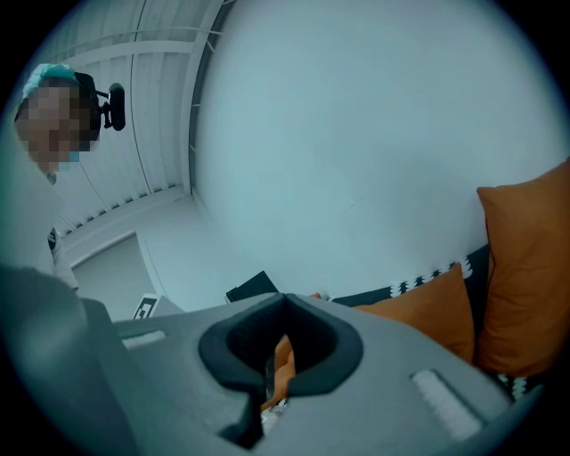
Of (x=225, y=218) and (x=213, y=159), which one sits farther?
(x=225, y=218)

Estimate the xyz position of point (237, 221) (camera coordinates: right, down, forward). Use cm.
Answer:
(-45.4, -4.6, 119.5)

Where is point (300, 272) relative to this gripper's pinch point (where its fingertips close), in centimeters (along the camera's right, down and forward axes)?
(9.9, 25.6, 75.2)

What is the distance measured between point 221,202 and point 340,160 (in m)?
1.233

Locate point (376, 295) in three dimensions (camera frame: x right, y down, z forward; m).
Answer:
(0.399, 0.307, 0.495)

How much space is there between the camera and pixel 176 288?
129.5 centimetres

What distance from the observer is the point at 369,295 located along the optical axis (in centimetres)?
53.1

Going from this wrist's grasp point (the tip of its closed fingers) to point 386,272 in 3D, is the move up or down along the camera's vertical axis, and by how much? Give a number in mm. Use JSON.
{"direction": "down", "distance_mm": 141}

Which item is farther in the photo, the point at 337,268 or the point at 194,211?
the point at 194,211

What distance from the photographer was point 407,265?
1.309 feet

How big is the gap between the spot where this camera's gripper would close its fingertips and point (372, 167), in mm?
474

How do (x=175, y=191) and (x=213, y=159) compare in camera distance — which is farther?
(x=175, y=191)

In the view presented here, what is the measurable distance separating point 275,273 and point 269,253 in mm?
204

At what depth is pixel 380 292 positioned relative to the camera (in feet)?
1.584

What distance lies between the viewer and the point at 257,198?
33.92 inches

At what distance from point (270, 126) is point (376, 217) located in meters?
0.646

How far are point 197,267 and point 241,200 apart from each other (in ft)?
3.929

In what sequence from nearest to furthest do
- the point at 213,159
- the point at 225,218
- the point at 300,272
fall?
1. the point at 300,272
2. the point at 213,159
3. the point at 225,218

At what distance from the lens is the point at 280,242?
0.880 metres

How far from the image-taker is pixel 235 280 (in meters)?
1.640

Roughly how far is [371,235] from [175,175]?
2.463 m

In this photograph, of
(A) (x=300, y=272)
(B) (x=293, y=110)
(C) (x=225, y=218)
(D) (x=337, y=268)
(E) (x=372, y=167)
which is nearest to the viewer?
(E) (x=372, y=167)

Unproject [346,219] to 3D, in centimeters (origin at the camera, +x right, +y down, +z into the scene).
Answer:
(24.6, -2.8, 52.2)

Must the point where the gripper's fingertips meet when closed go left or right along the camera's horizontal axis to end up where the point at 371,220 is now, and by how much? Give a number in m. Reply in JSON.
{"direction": "right", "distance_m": 0.324}

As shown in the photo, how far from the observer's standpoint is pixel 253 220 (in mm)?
1003

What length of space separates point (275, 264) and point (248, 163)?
0.750m

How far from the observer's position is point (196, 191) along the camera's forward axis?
1842mm
